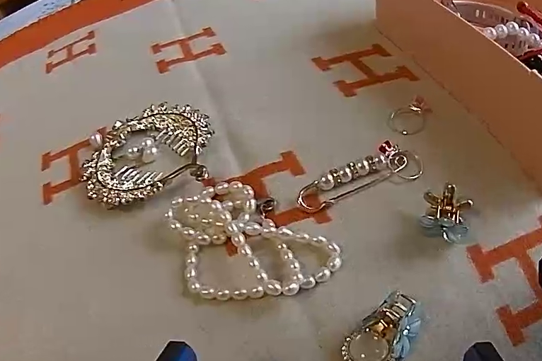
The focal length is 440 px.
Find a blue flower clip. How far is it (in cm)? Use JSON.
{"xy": [384, 334], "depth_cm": 15.1}
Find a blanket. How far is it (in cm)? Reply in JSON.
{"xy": [30, 295], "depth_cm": 16.8}
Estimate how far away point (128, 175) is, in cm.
20.2
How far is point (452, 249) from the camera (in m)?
0.172
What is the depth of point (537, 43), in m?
0.207
